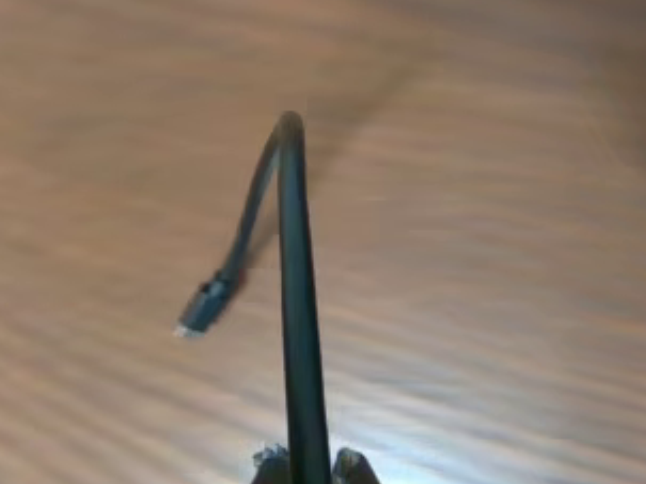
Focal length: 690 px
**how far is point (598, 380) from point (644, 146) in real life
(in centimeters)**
Roughly 6.7 cm.

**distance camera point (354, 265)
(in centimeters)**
Roughly 22.6 cm.

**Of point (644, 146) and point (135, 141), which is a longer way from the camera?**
Point (135, 141).

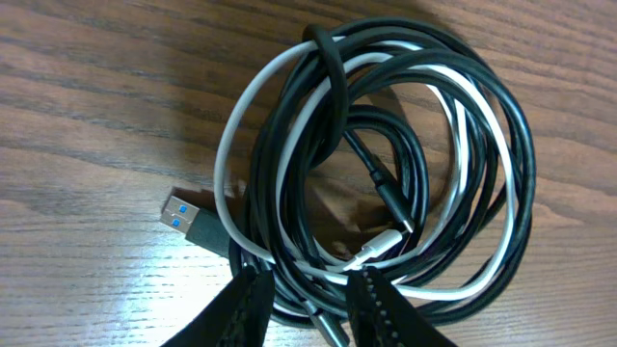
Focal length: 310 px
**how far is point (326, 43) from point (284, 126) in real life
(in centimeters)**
Roughly 2.6 cm.

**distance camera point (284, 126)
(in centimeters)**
Roughly 9.1 cm.

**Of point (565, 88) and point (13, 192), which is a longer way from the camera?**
Point (565, 88).

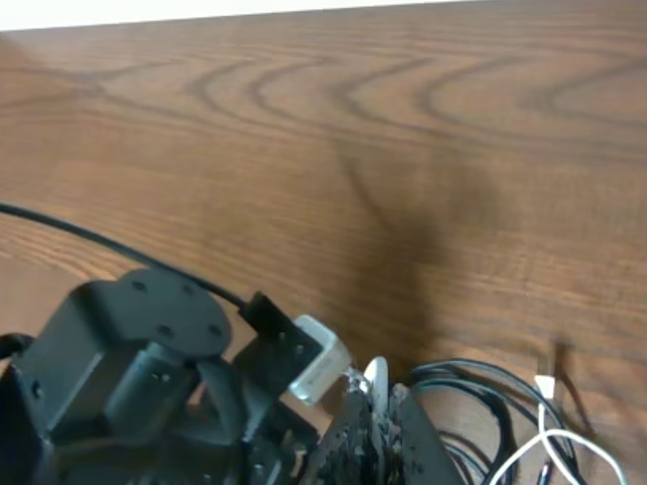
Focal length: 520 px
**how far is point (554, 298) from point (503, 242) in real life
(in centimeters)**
Roughly 5.9 cm.

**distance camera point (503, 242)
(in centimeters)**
Roughly 40.5 cm.

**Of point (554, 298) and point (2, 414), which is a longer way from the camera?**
Point (554, 298).

